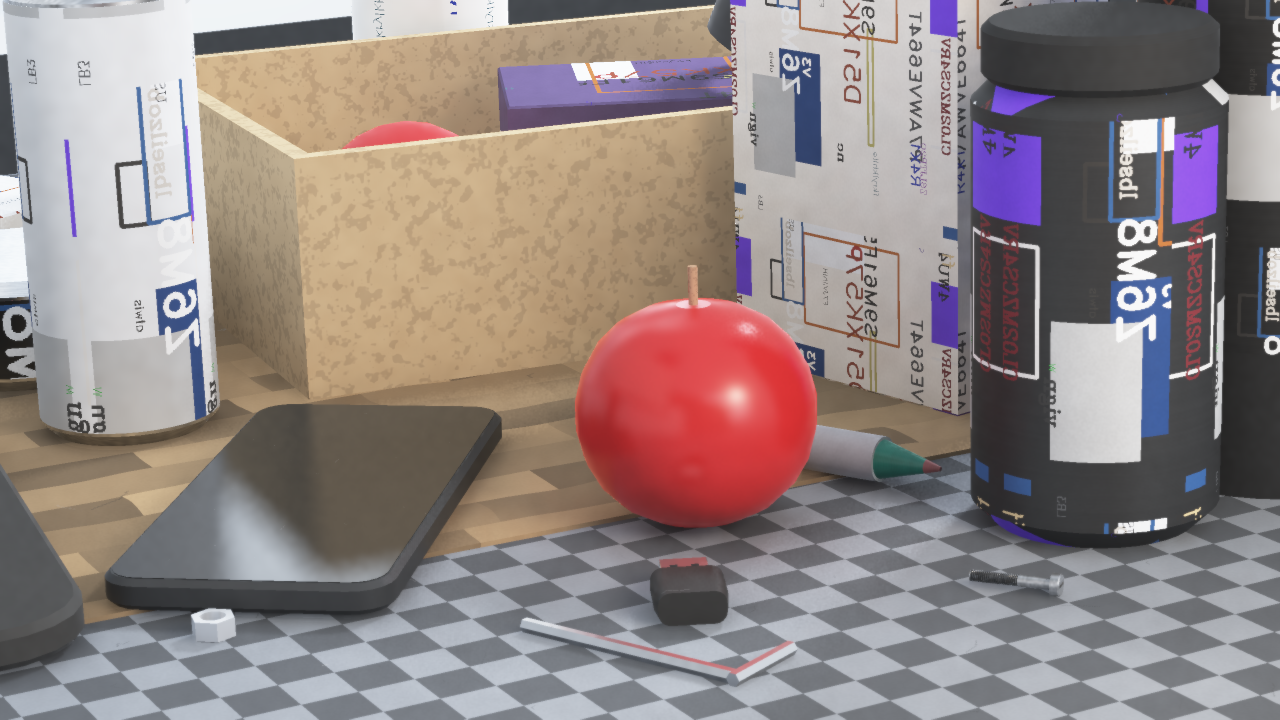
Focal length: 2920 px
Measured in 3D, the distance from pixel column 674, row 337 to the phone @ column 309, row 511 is 10.7 centimeters.
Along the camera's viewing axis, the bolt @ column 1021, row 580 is 71.2 centimeters out.
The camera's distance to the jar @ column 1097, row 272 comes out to 71.7 centimeters.
